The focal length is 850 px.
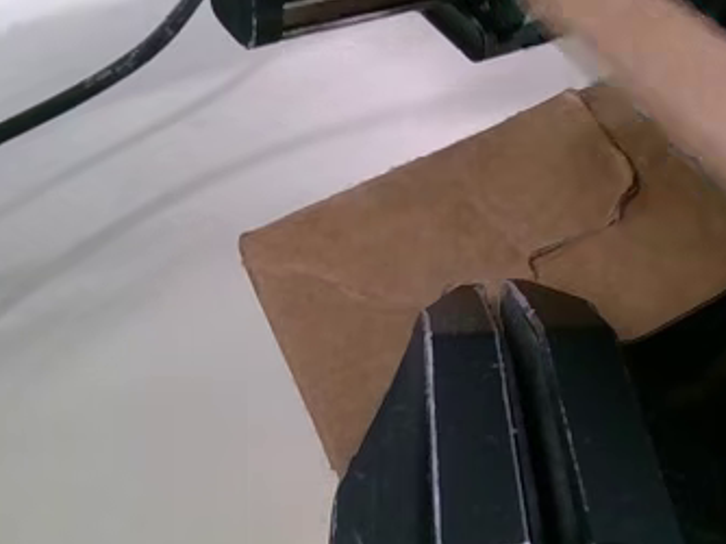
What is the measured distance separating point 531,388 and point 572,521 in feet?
0.06

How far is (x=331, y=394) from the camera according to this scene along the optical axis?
0.10 metres

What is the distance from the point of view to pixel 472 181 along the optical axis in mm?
118

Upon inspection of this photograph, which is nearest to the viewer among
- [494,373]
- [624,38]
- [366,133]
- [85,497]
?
[494,373]

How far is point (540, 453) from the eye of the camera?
0.07 meters

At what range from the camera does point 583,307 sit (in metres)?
0.09

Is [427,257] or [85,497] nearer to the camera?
[427,257]

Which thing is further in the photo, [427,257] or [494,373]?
[427,257]

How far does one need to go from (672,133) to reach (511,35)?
51mm

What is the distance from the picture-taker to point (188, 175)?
216mm

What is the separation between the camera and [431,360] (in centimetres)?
8.1

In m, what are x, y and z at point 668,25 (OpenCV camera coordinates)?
(0.036, -0.029, 0.098)

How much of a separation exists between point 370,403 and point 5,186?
0.16 m

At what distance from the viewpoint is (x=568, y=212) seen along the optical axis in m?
0.11

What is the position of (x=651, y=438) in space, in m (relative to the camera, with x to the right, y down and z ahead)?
(0.022, 0.013, 0.065)

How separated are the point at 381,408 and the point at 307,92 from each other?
6.08 inches

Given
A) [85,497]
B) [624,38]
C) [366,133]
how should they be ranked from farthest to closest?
[366,133], [85,497], [624,38]

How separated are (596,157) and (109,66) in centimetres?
18.1

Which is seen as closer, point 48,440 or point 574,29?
point 574,29

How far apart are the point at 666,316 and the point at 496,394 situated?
3.5 cm

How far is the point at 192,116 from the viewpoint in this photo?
0.23 m

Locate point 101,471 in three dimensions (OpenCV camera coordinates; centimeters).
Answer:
(-4.8, 3.7, 16.1)

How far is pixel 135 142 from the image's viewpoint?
0.23 m
